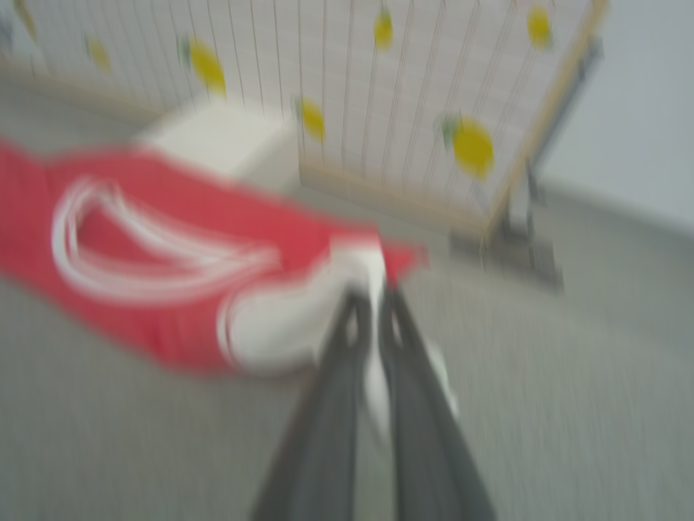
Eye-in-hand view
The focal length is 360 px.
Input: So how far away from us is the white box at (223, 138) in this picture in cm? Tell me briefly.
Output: 72.7 centimeters.
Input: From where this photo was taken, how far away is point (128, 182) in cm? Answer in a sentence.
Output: The depth is 28.1 centimeters.
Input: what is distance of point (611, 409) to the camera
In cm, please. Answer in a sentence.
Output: I'd estimate 20.4 centimeters.
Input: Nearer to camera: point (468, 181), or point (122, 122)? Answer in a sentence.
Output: The nearer one is point (468, 181).
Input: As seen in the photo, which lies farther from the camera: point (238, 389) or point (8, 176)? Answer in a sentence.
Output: Point (8, 176) is further away.
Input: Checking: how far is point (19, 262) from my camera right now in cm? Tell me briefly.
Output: Roughly 22.3 centimeters.
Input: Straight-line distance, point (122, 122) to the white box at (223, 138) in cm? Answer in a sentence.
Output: That's roughly 48.7 centimeters.
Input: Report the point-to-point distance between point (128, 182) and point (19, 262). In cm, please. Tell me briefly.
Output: Approximately 9.1 centimeters.
